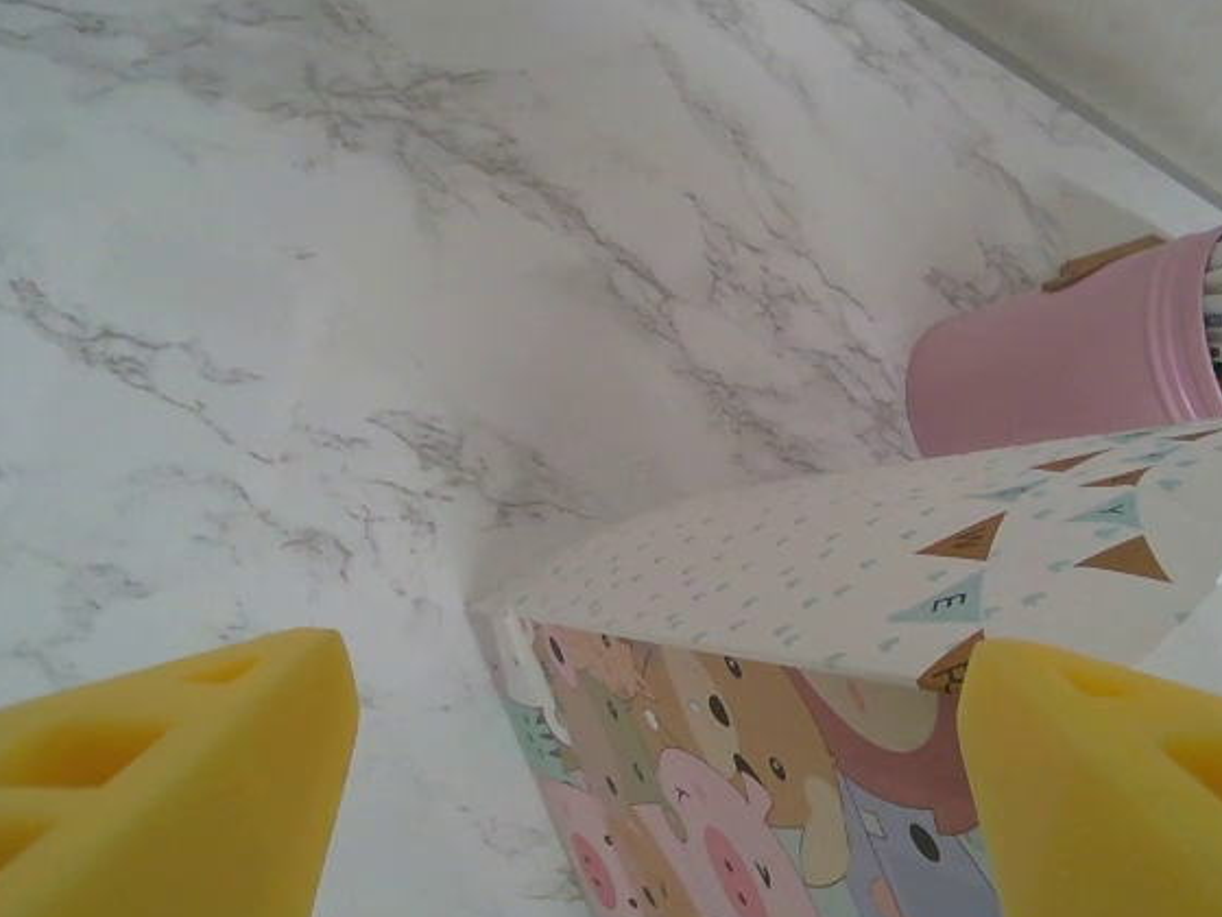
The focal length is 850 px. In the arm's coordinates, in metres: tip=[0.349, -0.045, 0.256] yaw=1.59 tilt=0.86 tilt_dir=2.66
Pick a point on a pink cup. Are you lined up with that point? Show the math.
Pink cup: pixel (1098, 356)
Spot straight below the gripper: (333, 621)
Gap right in the image ≈ 0.283 m
Gap up in the image ≈ 0.111 m
Image right, in the arm's axes = (cos(yaw), sin(yaw)) = (cos(1.59), sin(1.59)) = (-0.019, 1.000)
Image up, in the arm's axes = (-sin(yaw), cos(yaw)) = (-1.000, -0.019)
Move = gap right × image right + gap up × image up = 0.283 × (-0.019, 1.000) + 0.111 × (-1.000, -0.019) = (-0.116, 0.281) m
Target = tip + move = (0.349, -0.045) + (-0.116, 0.281) = (0.233, 0.236) m
Distance to move = √((-0.116)² + 0.281²) = 0.304 m
Lined up (within 0.02 m)? 0.304 ≥ 0.02, so no
